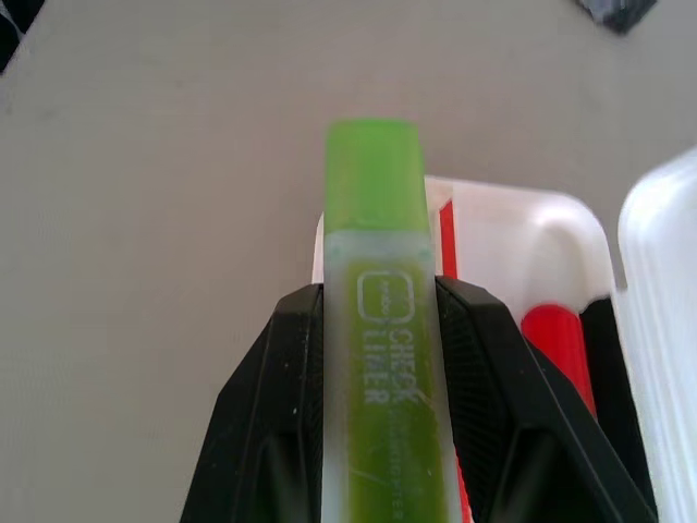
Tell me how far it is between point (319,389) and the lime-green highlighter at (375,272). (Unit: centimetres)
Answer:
2.6 centimetres
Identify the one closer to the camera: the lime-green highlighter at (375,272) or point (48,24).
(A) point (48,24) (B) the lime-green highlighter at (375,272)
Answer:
B
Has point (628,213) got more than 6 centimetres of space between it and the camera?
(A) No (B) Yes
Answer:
B
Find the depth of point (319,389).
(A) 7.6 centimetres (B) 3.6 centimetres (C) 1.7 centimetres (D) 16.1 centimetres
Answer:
A
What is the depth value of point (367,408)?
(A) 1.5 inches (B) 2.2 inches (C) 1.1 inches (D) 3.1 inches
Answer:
D
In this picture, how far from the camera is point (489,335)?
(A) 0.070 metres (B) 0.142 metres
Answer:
A
